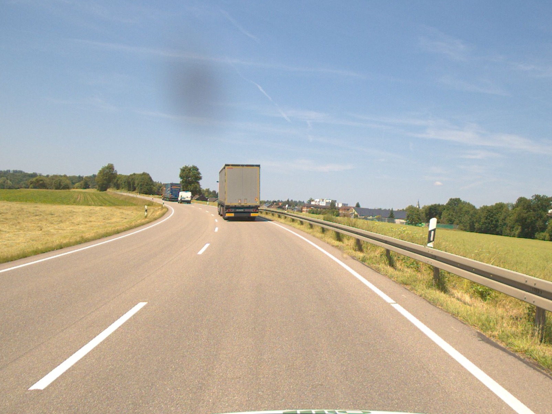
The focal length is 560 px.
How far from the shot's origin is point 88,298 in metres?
9.09

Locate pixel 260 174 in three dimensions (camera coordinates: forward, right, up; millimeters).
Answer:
(39556, -1096, 2182)

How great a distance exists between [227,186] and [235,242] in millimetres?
18687

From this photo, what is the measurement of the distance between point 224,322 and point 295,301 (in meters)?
1.76

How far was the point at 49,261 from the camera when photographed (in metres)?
14.7

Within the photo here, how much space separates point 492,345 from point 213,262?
9396mm

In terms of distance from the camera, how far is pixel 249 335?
6.49 meters

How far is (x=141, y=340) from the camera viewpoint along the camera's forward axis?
20.8 feet

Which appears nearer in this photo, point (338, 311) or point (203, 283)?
point (338, 311)

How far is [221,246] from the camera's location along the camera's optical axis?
19.4 metres

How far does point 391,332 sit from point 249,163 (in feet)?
110

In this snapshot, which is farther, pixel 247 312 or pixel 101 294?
pixel 101 294

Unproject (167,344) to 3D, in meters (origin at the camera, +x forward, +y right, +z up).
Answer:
(6.14, -1.18, -1.43)

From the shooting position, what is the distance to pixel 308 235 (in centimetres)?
2508

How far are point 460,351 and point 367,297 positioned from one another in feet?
11.0

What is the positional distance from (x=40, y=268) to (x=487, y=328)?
1025 cm

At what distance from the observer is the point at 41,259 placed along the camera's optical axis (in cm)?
1515

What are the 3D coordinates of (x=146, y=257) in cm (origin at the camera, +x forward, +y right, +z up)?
(1570, -362, -135)

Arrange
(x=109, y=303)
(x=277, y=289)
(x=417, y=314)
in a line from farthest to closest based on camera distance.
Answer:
1. (x=277, y=289)
2. (x=109, y=303)
3. (x=417, y=314)

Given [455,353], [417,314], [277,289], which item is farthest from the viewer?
[277,289]

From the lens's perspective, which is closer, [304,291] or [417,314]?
[417,314]

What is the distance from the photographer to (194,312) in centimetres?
791

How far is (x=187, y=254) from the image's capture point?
16643 millimetres
